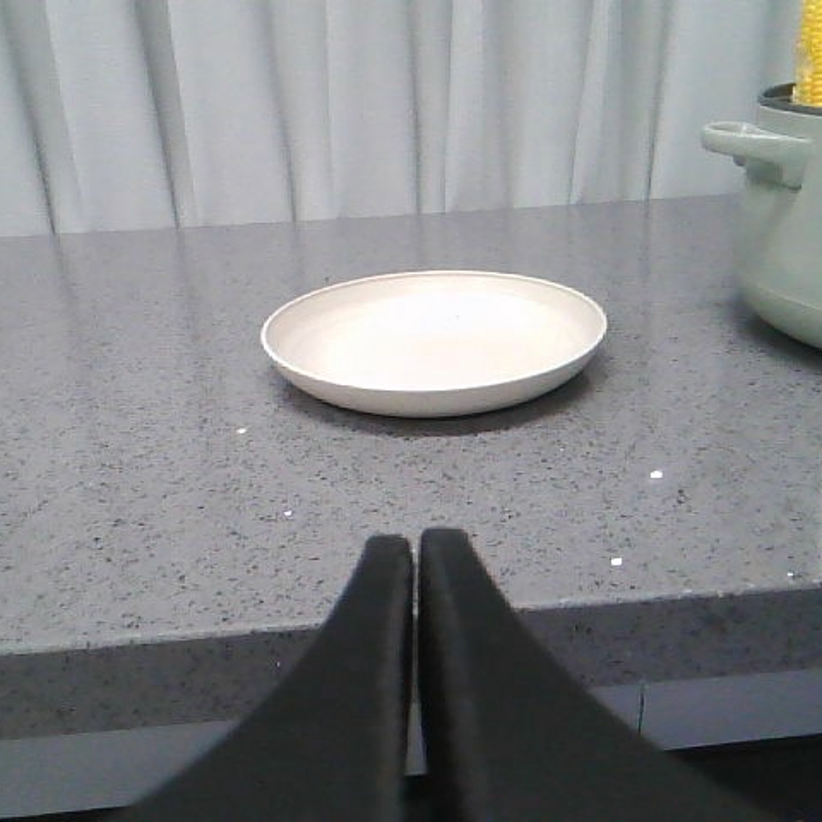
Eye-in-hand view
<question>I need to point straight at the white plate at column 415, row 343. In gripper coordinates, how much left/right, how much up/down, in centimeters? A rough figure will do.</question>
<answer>1 centimeter right, then 10 centimeters down</answer>
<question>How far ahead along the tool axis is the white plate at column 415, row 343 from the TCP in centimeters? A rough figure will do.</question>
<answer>approx. 39 centimeters</answer>
